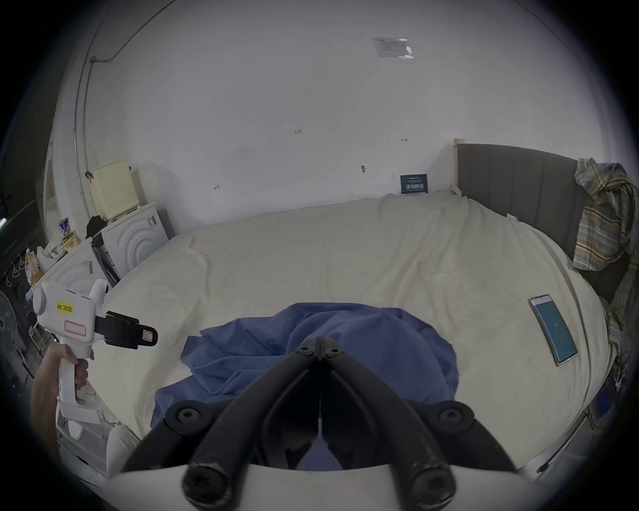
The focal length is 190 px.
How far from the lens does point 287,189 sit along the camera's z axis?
1.12 meters

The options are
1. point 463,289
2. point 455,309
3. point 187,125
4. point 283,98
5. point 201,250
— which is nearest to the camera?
point 455,309

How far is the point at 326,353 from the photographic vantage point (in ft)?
0.29

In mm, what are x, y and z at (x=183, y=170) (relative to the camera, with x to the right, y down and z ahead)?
(-1032, -648, 1100)

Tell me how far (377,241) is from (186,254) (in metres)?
0.84

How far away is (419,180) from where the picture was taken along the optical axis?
0.99 meters

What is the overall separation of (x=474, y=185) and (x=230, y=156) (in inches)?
56.38

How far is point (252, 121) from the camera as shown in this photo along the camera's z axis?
36.31 inches

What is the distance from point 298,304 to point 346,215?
55.7 cm

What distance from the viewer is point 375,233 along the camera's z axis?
0.60 metres

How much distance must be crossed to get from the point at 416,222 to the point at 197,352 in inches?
28.43

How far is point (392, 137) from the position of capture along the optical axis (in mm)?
900

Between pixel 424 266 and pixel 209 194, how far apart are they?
4.562 ft

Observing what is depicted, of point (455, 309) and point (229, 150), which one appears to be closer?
point (455, 309)

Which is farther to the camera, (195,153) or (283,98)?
(195,153)

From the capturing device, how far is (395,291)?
35.3 centimetres

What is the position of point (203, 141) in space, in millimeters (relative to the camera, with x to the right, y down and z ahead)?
(-802, -786, 993)

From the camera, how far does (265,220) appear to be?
0.99 meters

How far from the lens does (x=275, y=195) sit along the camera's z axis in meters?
1.15

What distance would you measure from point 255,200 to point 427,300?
1155mm

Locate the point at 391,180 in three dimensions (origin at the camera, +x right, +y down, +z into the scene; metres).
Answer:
(0.432, -0.449, 1.023)

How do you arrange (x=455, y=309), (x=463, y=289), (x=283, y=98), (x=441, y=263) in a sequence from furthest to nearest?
(x=283, y=98), (x=441, y=263), (x=463, y=289), (x=455, y=309)

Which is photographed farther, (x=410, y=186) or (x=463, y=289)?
(x=410, y=186)
